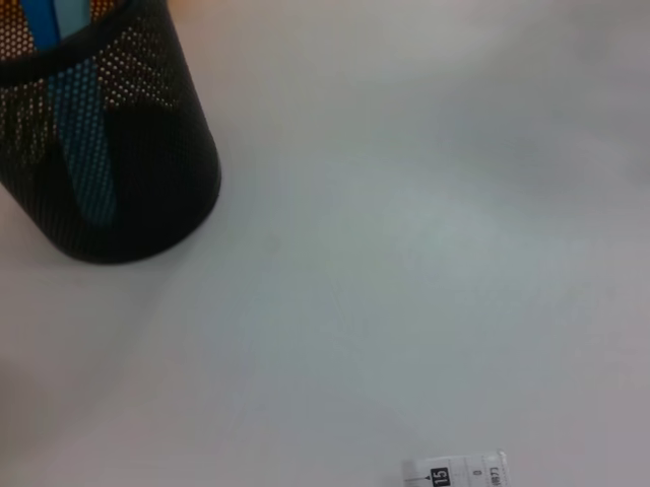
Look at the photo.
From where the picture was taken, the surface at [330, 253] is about 244 millimeters away.
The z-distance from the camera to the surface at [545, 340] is 219 millimeters.
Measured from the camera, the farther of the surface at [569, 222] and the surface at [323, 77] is the surface at [323, 77].
